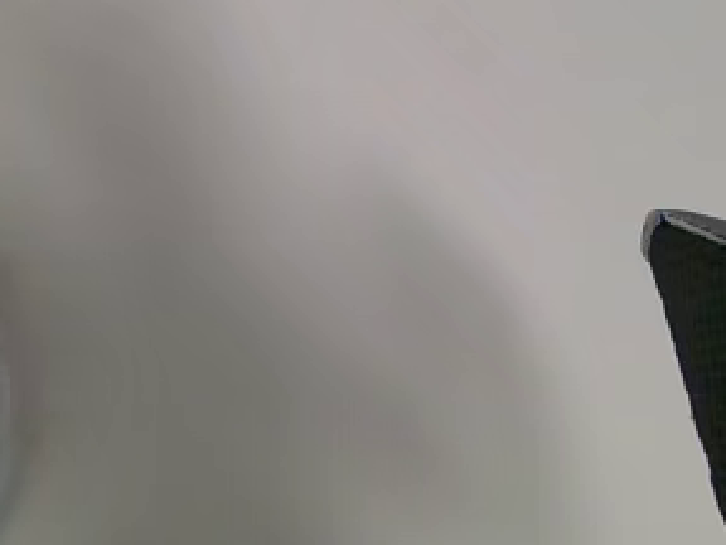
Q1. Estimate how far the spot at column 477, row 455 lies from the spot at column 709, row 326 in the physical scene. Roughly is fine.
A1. roughly 6 centimetres

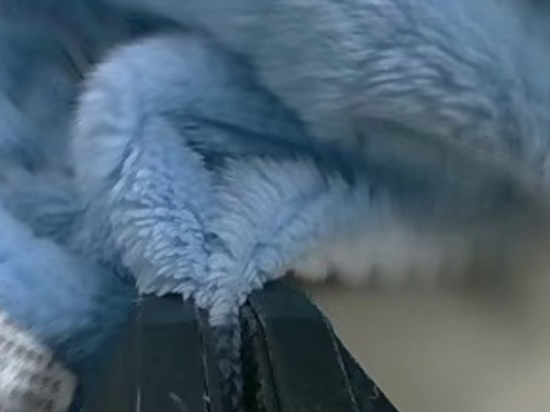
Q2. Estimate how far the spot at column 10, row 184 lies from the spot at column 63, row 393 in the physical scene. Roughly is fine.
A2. roughly 3 centimetres

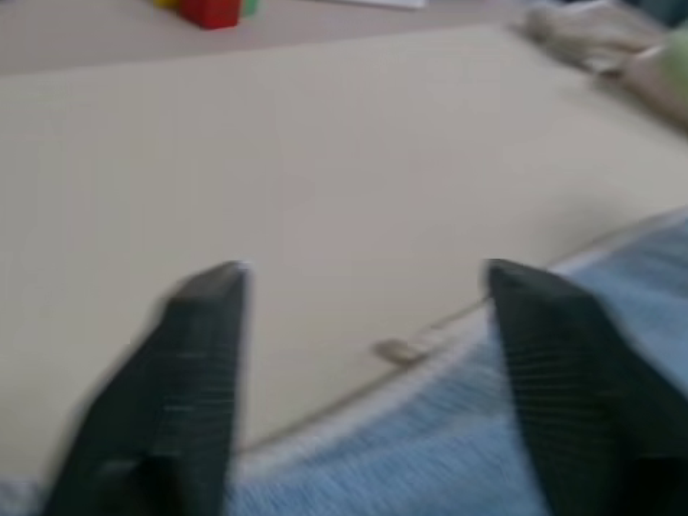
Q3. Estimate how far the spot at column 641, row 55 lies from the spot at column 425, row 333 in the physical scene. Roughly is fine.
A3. roughly 47 centimetres

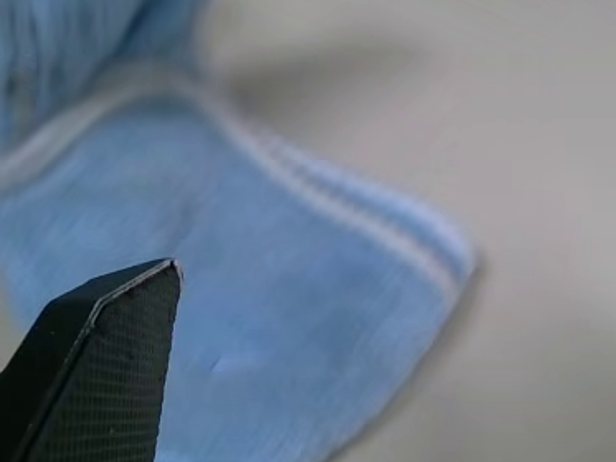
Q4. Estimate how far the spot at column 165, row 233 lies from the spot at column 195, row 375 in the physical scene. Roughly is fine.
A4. roughly 6 centimetres

